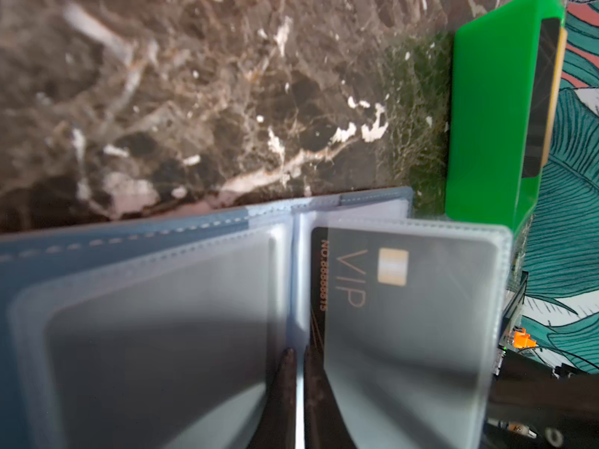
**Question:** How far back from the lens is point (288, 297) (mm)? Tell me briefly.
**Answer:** Seen from the camera, point (288, 297) lies at a depth of 87mm.

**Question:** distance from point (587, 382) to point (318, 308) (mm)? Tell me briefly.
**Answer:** The direct distance between point (587, 382) and point (318, 308) works out to 91mm.

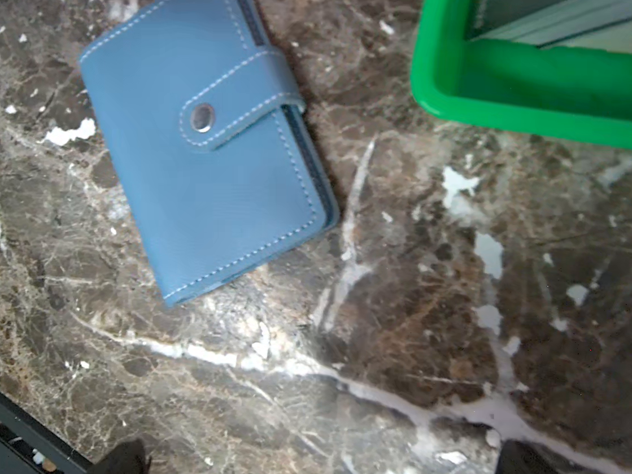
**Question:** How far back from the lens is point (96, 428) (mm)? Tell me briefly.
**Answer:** Seen from the camera, point (96, 428) lies at a depth of 185mm.

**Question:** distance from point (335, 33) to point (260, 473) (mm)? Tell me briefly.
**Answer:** The direct distance between point (335, 33) and point (260, 473) works out to 167mm.

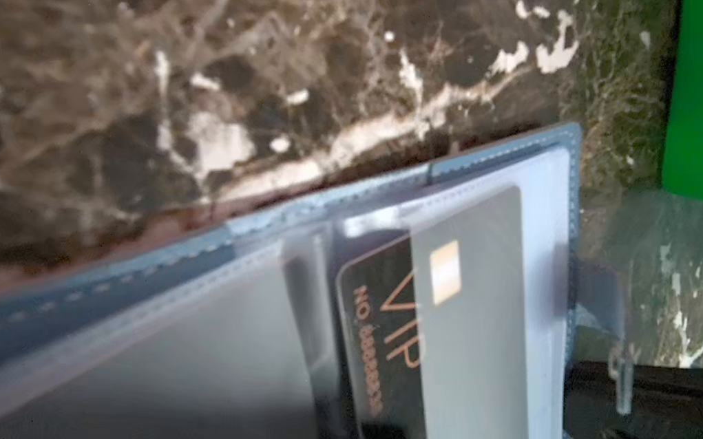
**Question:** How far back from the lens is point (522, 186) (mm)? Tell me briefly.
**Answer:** Seen from the camera, point (522, 186) lies at a depth of 115mm.

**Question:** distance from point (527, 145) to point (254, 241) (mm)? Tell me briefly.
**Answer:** The direct distance between point (527, 145) and point (254, 241) works out to 78mm.

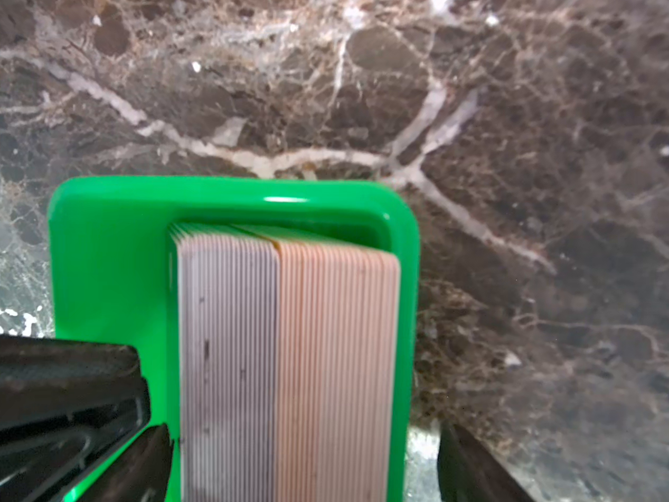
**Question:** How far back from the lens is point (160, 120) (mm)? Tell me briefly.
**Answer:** Seen from the camera, point (160, 120) lies at a depth of 122mm.

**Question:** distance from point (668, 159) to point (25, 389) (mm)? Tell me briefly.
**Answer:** The direct distance between point (668, 159) and point (25, 389) works out to 155mm.

